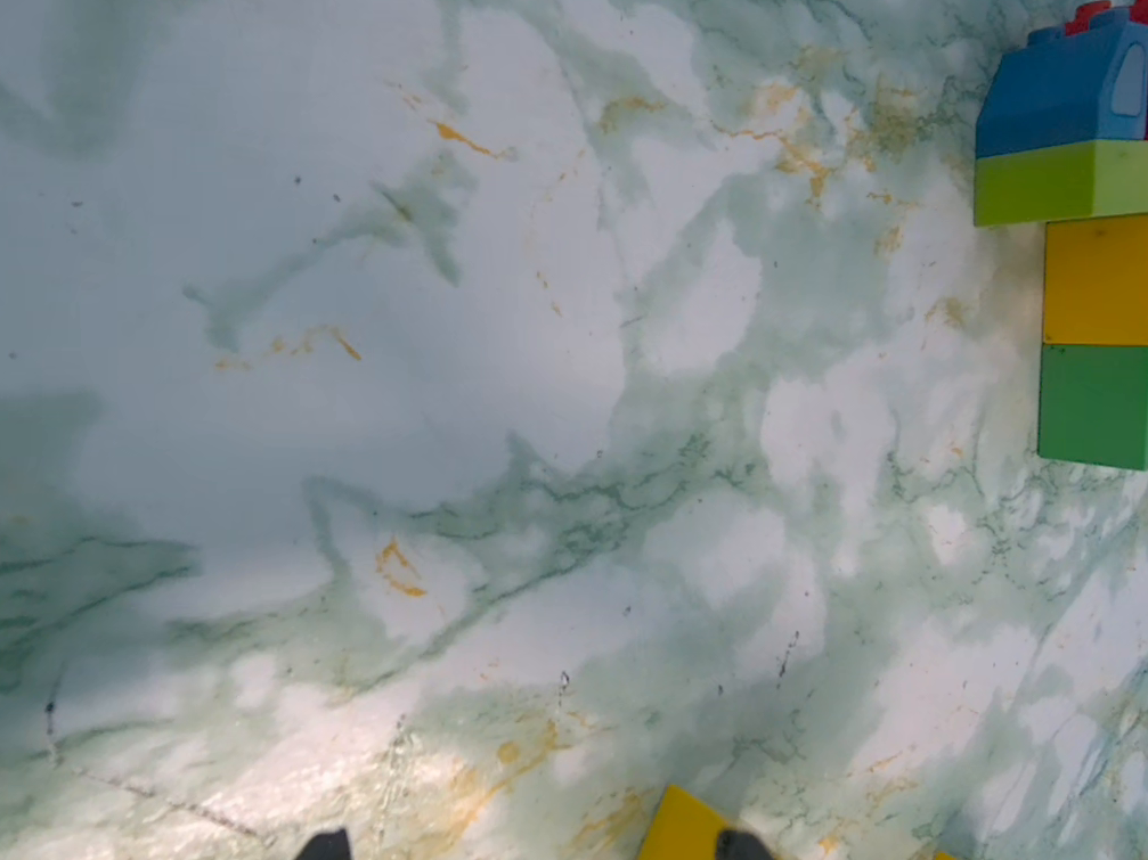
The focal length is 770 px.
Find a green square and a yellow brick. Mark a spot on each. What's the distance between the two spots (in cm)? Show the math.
Green square: at (1109, 391), depth ≈ 25.2 cm
Yellow brick: at (1116, 263), depth ≈ 24.5 cm
Offset across the image ≈ 3.8 cm
Depth offset = 25.2 - 24.5 = 0.7 cm
Total distance = √(offset across the image² + depth offset²) = √(3.8² + 0.7²) = 3.9 cm
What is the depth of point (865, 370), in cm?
21.0
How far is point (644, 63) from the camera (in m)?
0.157
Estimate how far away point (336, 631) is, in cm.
13.3
